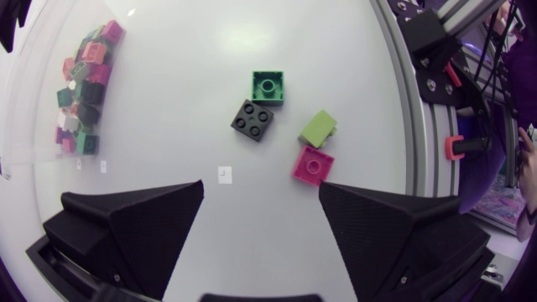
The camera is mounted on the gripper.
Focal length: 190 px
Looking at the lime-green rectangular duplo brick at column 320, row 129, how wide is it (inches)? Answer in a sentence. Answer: I'd put it at 0.8 inches.
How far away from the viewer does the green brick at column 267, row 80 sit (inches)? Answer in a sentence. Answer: The depth is 7.2 inches.
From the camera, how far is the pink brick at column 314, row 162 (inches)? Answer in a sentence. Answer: That's 6.9 inches.
